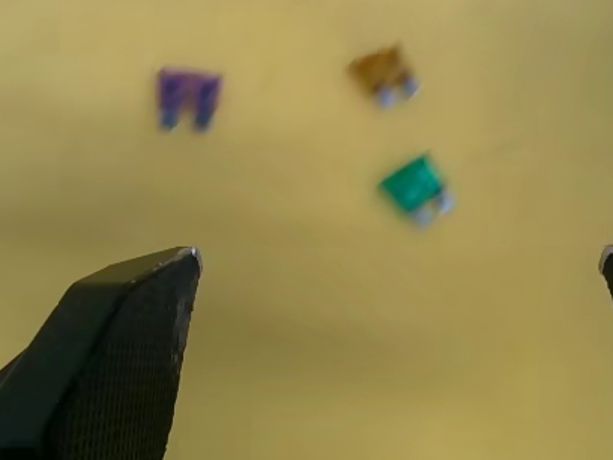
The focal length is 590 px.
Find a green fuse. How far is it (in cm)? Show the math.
Position in the image: (418, 188)
Endpoints: (402, 169), (434, 216)
Size in pixels = √((434 − 402)² + (216 − 169)²) = 57 px
Real size ≈ 1.7 cm
Distance from the camera = focal length × real size / size in pixels = 590 × 1.7 / 57 = 17.6 cm
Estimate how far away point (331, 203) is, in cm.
17.0
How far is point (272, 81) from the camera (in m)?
0.184
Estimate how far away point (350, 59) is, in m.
0.192
